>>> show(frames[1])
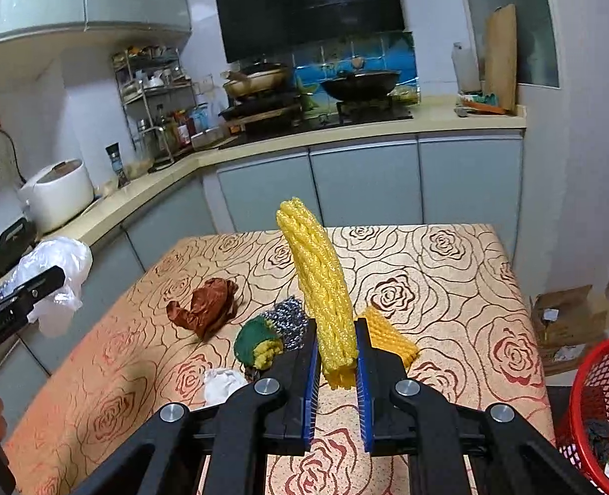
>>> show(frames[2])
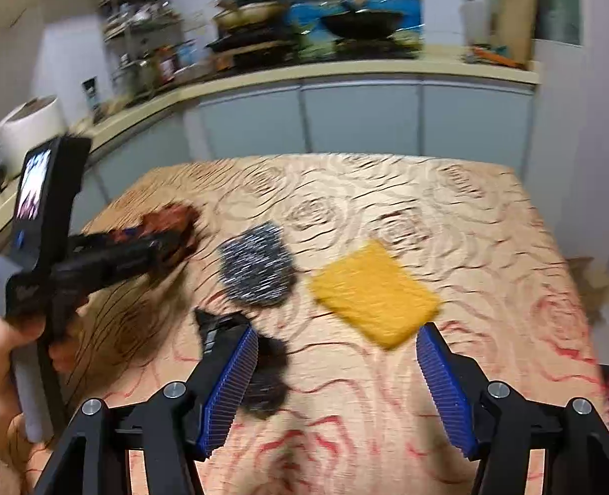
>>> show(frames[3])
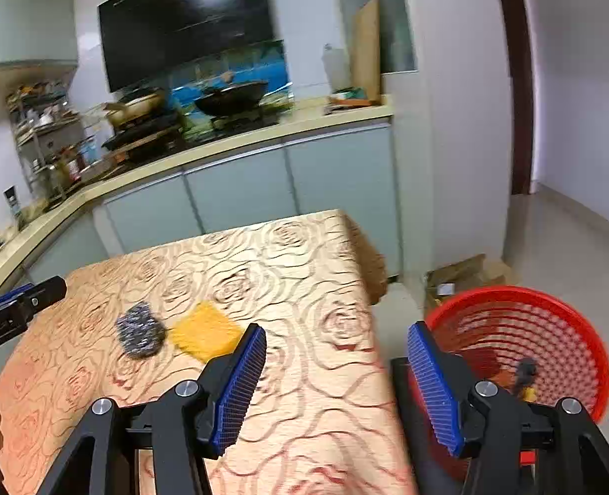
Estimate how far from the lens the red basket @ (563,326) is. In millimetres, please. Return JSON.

{"value_mm": 238}

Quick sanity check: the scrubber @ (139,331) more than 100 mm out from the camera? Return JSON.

{"value": true}

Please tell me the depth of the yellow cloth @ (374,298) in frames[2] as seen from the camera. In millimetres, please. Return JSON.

{"value_mm": 201}

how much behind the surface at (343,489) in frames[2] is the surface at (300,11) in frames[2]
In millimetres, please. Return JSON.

{"value_mm": 982}

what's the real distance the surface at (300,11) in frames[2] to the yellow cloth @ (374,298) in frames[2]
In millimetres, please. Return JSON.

{"value_mm": 1442}

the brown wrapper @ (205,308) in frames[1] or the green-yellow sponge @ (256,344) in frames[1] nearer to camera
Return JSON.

{"value": "green-yellow sponge"}

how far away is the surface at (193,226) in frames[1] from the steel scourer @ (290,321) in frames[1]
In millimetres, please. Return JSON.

{"value_mm": 883}

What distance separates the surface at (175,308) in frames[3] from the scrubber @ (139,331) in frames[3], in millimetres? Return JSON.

{"value_mm": 77}

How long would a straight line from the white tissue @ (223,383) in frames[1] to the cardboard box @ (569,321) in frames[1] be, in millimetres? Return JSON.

{"value_mm": 1007}

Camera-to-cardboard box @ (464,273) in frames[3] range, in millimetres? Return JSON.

{"value_mm": 984}

